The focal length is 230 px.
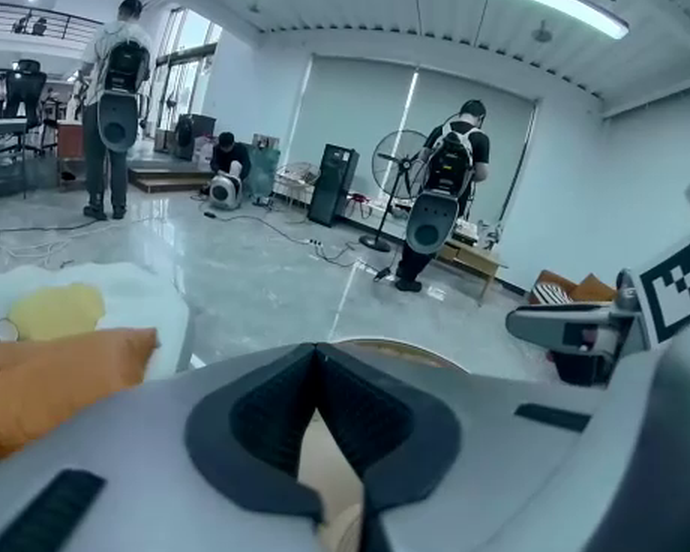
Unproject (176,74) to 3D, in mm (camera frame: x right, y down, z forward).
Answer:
(-4159, -4962, 3269)

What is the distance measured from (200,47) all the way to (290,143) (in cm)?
384.2

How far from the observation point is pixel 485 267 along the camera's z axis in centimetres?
202.8

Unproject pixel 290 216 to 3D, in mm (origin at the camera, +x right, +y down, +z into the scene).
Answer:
(-709, -767, 2804)

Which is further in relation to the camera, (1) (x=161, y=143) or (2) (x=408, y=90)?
(1) (x=161, y=143)

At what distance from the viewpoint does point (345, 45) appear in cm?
225.6

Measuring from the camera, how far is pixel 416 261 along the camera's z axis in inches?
77.37

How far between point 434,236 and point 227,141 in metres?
2.448

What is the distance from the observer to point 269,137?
305.0cm

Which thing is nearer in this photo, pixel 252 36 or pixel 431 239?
pixel 431 239

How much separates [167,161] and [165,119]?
10.128 ft

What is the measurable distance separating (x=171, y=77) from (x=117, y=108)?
5.355 m

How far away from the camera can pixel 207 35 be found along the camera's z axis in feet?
8.945

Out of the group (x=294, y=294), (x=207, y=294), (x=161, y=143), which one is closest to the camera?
(x=207, y=294)

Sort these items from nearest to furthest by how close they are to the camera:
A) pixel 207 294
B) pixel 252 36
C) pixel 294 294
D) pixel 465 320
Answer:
pixel 207 294 → pixel 294 294 → pixel 465 320 → pixel 252 36

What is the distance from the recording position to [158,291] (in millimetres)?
657

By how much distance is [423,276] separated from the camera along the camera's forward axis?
7.891ft

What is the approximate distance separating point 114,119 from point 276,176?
8.437ft

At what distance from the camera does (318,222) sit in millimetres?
2901

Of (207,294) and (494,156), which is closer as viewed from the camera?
(207,294)

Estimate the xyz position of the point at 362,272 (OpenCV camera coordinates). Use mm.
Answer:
(154, -31, 2024)

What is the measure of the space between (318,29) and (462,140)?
3153mm

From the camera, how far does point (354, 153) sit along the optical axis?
252.4 cm
